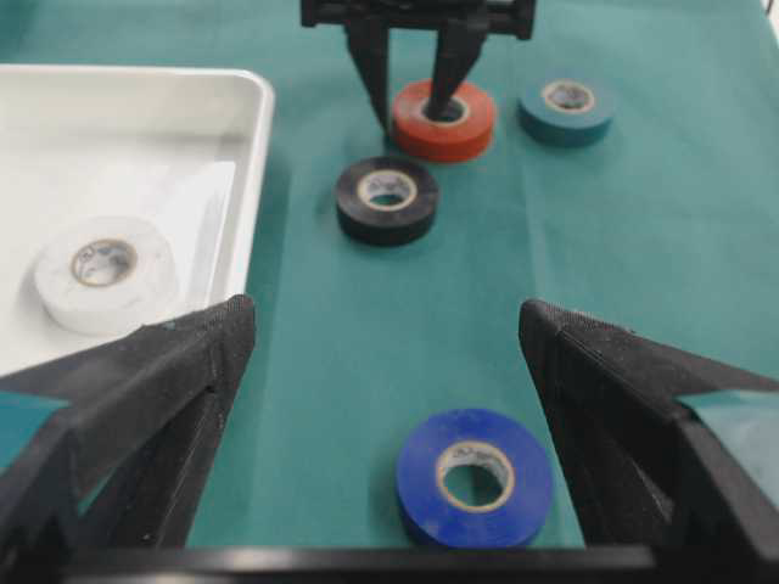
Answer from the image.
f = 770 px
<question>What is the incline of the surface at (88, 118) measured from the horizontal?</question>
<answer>69°</answer>
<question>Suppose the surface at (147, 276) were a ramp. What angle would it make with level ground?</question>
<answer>6°</answer>
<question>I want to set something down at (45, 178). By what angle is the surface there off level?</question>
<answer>1°</answer>
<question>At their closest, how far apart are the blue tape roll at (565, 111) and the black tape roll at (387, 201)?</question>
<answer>10.0 centimeters</answer>
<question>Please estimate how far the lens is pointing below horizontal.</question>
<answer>50°</answer>
